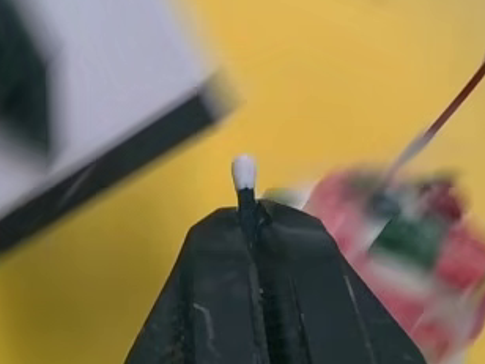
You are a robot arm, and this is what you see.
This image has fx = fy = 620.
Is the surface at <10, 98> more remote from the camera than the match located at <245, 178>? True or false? true
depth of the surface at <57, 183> about 16.9 cm
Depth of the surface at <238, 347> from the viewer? about 6.4 cm
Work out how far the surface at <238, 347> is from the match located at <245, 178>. about 5.1 cm
